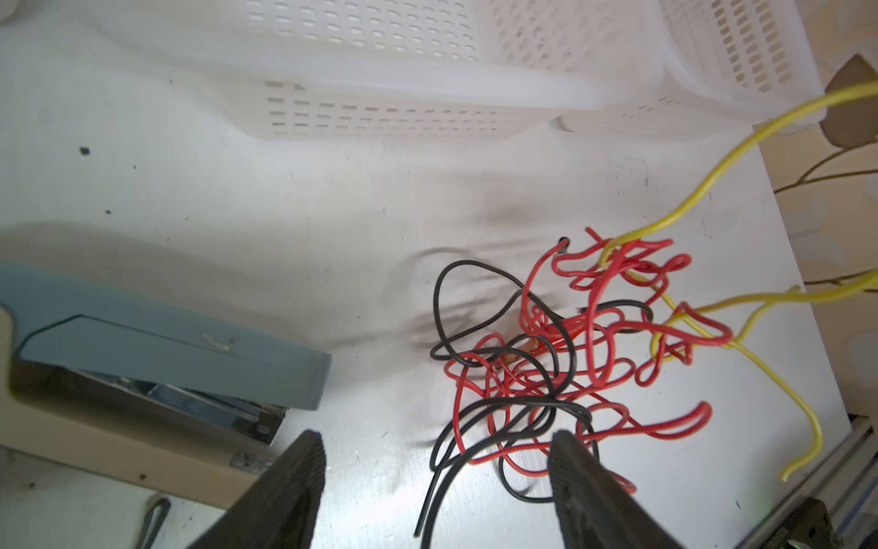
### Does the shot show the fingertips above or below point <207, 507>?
above

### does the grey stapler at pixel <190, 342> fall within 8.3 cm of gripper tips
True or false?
false

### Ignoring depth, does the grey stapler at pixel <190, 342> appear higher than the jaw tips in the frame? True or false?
true

